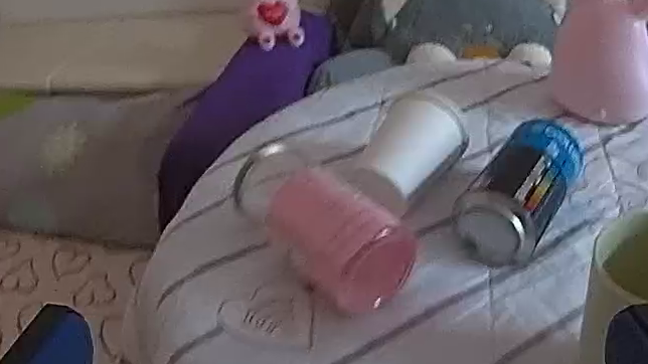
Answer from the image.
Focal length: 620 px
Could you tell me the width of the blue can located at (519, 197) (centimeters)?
6.1 cm

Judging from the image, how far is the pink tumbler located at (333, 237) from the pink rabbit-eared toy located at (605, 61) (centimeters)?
32.9 cm

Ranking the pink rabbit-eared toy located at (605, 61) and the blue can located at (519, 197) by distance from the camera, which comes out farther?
the pink rabbit-eared toy

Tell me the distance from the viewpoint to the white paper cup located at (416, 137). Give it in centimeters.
47.6 cm

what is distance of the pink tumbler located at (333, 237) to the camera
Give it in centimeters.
37.9 cm

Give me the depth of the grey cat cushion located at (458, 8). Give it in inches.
44.3 in

